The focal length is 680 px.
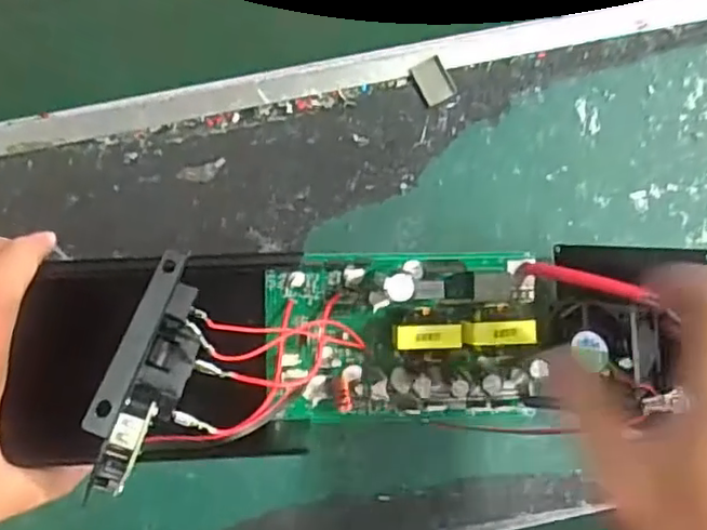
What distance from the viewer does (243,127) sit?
15.27 inches

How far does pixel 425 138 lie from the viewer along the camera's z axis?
39.0cm

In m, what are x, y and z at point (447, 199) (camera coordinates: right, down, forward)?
(0.054, -0.038, 0.394)

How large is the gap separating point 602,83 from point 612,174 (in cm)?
5.2

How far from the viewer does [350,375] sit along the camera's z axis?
0.385 metres

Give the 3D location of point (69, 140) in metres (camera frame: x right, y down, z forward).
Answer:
(-0.158, -0.070, 0.381)

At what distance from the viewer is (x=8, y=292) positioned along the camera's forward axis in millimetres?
313

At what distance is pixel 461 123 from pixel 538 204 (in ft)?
0.213

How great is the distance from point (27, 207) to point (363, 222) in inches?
7.43

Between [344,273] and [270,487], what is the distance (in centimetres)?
13.5

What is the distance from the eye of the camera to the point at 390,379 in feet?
1.293

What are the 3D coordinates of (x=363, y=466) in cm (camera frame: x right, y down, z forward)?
(0.6, 11.9, 40.4)

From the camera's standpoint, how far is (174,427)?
32.8cm

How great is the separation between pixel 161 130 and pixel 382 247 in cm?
14.1

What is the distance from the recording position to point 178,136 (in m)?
0.385

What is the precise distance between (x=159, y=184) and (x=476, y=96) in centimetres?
18.6

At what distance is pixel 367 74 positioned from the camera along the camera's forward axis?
15.22 inches

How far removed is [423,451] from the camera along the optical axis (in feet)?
1.322
